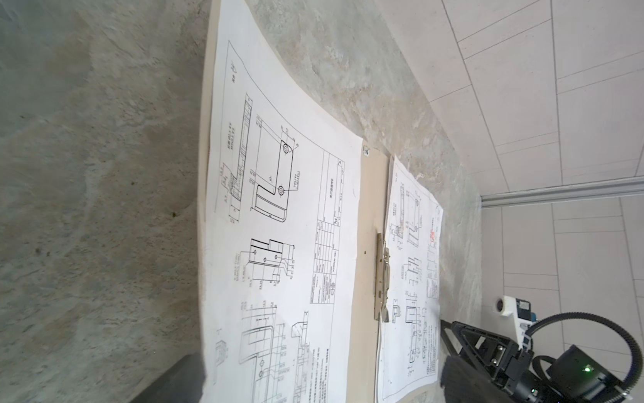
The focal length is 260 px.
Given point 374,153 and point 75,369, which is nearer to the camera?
point 75,369

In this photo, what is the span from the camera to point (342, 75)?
1.019ft

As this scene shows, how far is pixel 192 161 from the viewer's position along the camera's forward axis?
0.171 m

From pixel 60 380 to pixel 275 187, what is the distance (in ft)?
0.517

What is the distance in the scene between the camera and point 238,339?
17.8cm

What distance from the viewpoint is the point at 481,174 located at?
0.750 m

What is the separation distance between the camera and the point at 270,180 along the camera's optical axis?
0.215 metres

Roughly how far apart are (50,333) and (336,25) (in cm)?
34.5

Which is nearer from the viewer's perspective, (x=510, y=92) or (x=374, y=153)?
(x=374, y=153)

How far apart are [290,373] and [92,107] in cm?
21.3

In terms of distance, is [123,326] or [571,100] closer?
[123,326]

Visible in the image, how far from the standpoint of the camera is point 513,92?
511mm

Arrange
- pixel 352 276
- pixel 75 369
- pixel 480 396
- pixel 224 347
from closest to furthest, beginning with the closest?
pixel 480 396 < pixel 75 369 < pixel 224 347 < pixel 352 276

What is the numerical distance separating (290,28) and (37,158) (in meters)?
0.214

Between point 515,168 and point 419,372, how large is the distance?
595 millimetres

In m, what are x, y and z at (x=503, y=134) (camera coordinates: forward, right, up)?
(0.609, 0.426, 0.144)

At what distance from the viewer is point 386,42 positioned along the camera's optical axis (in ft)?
1.334

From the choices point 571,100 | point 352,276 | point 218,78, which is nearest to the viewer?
point 218,78

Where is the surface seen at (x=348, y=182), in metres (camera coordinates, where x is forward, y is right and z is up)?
(0.295, 0.029, 0.019)

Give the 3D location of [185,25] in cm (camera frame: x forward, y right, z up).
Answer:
(18.0, -9.1, 10.9)

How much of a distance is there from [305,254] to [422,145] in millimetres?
349

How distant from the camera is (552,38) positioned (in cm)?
41.7

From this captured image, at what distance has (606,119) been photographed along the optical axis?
52.1cm
